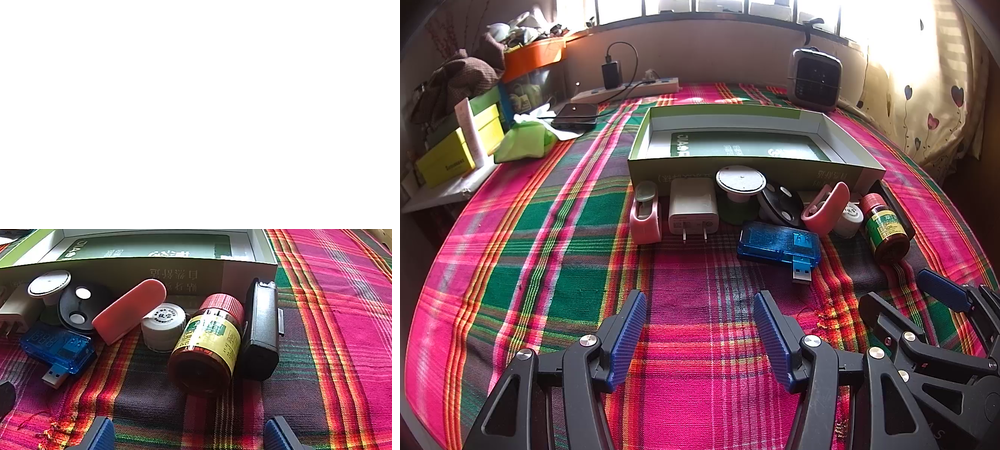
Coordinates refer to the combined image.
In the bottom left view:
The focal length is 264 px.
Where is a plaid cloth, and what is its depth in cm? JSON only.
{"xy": [382, 345], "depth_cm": 16.2}
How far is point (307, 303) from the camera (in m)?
0.193
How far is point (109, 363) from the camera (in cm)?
15.4
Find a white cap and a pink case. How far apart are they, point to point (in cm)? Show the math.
White cap: at (163, 327), depth ≈ 14.8 cm
Pink case: at (129, 311), depth ≈ 15.0 cm
Difference across the image ≈ 2.3 cm
Depth difference = 15.0 − 14.8 = 0.2 cm
Total distance = √(difference across the image² + depth difference²) = √(2.3² + 0.2²) = 2.3 cm
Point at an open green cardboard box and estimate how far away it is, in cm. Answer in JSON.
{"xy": [121, 271], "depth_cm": 17.7}
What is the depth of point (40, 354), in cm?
14.5
